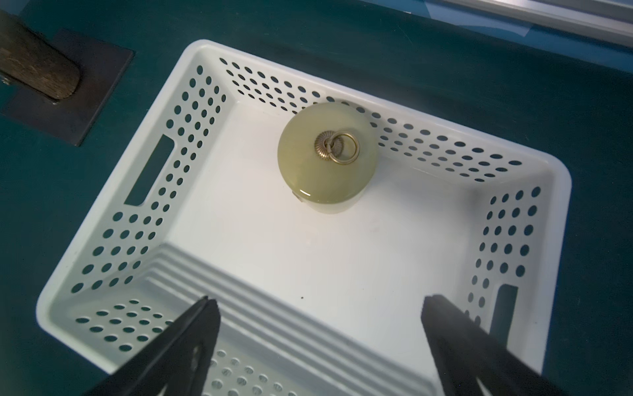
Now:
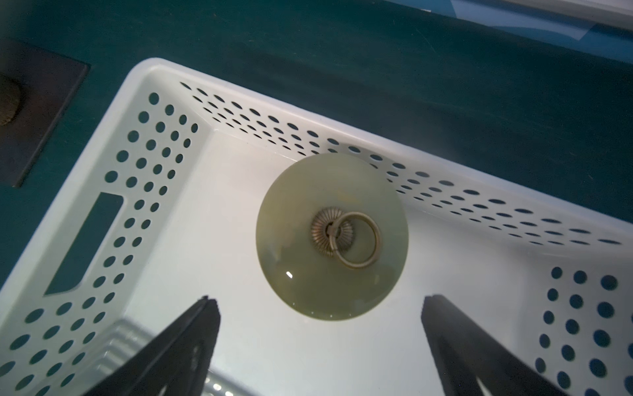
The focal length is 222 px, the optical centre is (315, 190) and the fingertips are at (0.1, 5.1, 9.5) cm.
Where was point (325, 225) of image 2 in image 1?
[323, 141]
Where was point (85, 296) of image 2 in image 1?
[146, 214]
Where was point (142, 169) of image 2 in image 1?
[188, 122]
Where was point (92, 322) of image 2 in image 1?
[147, 238]
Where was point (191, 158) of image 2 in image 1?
[220, 122]
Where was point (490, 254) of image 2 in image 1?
[445, 196]
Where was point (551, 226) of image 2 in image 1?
[495, 161]
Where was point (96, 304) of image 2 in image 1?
[151, 223]
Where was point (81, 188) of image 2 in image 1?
[151, 129]
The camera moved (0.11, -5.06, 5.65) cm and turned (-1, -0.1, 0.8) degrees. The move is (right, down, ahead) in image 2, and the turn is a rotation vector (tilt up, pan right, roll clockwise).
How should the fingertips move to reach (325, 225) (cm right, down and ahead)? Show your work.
Same point in image 1: (323, 141)
Lens distortion: small, but non-square pixels can throw off triangulation
Depth: about 10.4 cm
Right of the camera = (x - centre x) * depth / focal length = (325 - 315) * 10.4 / 222 = 0.5 cm
Down from the camera = (y - centre y) * depth / focal length = (225 - 190) * 10.4 / 222 = 1.6 cm
From the fingertips = (right, down, depth) - fingertips = (0.5, 1.6, 10.4) - (0.1, 5.1, 9.5) = (0.4, -3.5, 0.9) cm
Between the fingers? no
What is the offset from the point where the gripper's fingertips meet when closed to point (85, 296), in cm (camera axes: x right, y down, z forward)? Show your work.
Same point in image 1: (146, 214)
Lens distortion: small
With the camera's turn undone = (146, 214) rotated by (1, 0.1, -0.8) degrees = (147, 212)
Shift in y = 212 - 296 = -84 px
Pixels from centre = 212 - 190 = 22 px
Depth = (focal length * move down - pixels from centre * move ahead) / shift = (222 * (-5.06) - 22 * 5.65) / (-84) = (-1123.32 - 124.3) / (-84) = -1247.62 / (-84) = 14.9 cm
Right of the camera: about -15.5 cm
Down from the camera: about 6.6 cm
From the fingertips = (right, down, depth) - fingertips = (-15.5, 6.6, 14.9) - (0.1, 5.1, 9.5) = (-15.6, 1.5, 5.4) cm
Between the fingers? no
